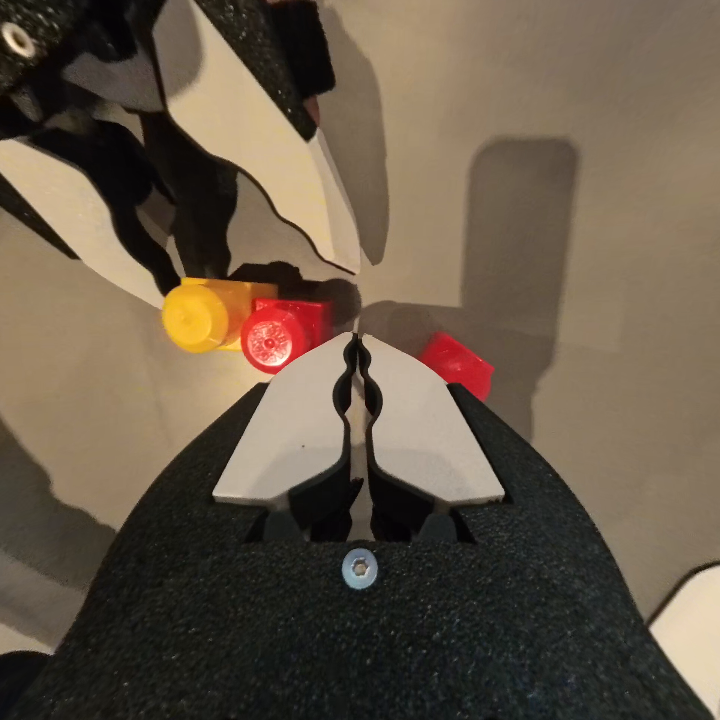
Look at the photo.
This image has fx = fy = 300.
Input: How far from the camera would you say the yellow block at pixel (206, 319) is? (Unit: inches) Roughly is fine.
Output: It's about 4 inches away.
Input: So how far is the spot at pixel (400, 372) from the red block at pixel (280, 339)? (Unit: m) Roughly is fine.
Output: Somewhere around 0.05 meters.
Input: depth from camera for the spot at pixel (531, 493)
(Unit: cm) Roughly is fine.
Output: 6 centimeters or so.
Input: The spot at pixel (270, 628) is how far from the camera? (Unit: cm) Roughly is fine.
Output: It's 4 centimeters away.
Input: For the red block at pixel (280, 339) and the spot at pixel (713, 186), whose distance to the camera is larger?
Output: The spot at pixel (713, 186) is the more distant one.
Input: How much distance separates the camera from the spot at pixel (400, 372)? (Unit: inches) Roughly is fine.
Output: Roughly 4 inches.
